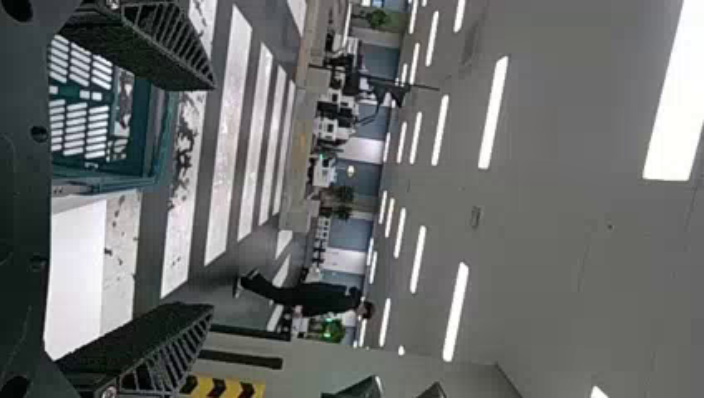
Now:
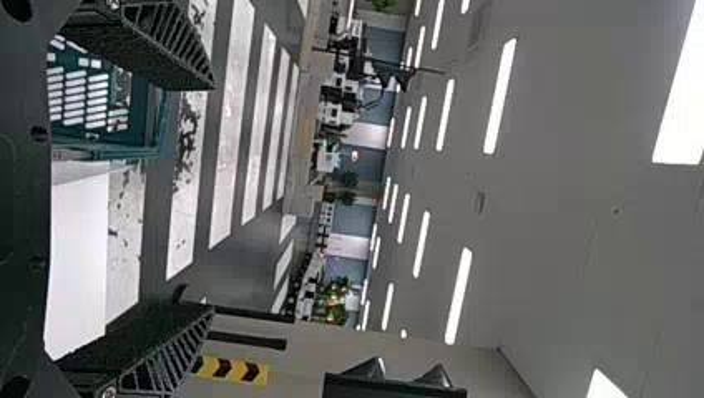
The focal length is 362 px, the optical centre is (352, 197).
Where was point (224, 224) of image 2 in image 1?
[220, 241]
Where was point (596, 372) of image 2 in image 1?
[595, 389]
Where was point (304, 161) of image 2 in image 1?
[300, 176]
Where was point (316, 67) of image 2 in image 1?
[312, 83]
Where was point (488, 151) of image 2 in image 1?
[483, 166]
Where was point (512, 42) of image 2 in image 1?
[504, 60]
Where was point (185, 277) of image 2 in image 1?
[179, 295]
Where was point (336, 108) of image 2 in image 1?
[332, 123]
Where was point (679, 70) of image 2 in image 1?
[666, 89]
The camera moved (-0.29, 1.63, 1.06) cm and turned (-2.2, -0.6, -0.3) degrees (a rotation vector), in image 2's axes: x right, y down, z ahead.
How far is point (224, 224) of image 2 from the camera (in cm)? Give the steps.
Match in image 1: (220, 241)
Lens distortion: small
With the camera's turn undone = (220, 241) rotated by (2.2, 0.6, 0.3) degrees = (225, 226)
Disparity in y = 226 - 224 = 2 px, too small to triangulate
Depth by eye ≈ 351.0 cm
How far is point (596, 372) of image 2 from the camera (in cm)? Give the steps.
Match in image 1: (595, 389)
Lens distortion: small
With the camera's turn undone = (595, 389) rotated by (2.2, 0.6, 0.3) degrees = (595, 374)
Disparity in y = 374 - 372 = 2 px, too small to triangulate
Depth by eye ≈ 201.2 cm
